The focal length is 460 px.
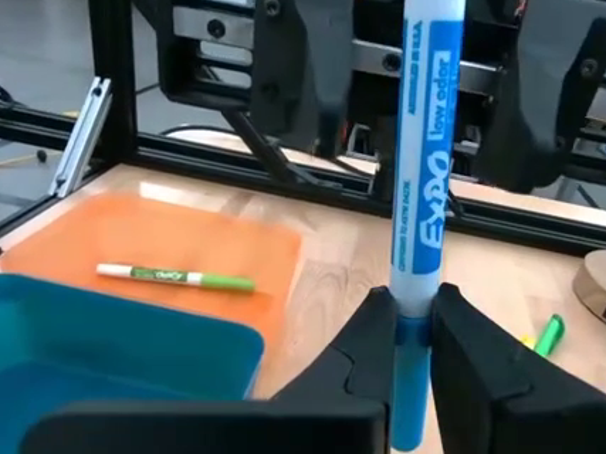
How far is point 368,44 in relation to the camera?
0.495ft

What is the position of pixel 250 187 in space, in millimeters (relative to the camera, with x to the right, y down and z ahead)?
(-65, -50, 600)

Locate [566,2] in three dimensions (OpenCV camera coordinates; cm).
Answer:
(7.4, -6.4, 11.9)

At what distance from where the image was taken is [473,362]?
0.216 ft

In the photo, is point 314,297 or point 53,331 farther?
point 314,297

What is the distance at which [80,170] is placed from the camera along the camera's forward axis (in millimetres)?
552

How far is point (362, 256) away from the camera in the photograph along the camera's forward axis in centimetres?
49.7

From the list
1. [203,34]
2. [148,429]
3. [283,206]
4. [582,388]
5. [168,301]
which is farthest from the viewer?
[283,206]

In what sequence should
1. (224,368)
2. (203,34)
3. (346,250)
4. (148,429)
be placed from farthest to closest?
(346,250), (224,368), (203,34), (148,429)

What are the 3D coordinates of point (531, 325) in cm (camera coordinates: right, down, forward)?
(22.1, 9.6, 41.9)

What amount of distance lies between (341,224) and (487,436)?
19.42 inches

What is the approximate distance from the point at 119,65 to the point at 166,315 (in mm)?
380

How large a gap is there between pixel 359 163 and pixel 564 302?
1.153 ft

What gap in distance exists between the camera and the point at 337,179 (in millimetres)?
621

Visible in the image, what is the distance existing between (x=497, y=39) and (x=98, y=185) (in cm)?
51.4

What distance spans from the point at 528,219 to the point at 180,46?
0.547 meters

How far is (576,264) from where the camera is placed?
0.528 meters

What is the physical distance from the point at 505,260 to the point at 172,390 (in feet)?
1.280

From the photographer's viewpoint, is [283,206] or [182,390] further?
[283,206]

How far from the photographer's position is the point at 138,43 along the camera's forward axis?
57.9 centimetres

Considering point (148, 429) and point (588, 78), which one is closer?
point (148, 429)

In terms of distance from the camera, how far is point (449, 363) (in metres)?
0.076

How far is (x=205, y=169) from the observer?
0.603 m
